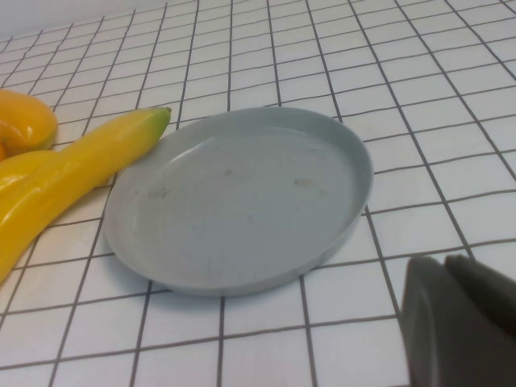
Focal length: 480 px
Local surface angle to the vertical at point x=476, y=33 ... 90°
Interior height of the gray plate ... 1.4 cm
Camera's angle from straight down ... 50°
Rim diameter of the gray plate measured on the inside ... 17.6 cm
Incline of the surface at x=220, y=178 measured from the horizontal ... 0°
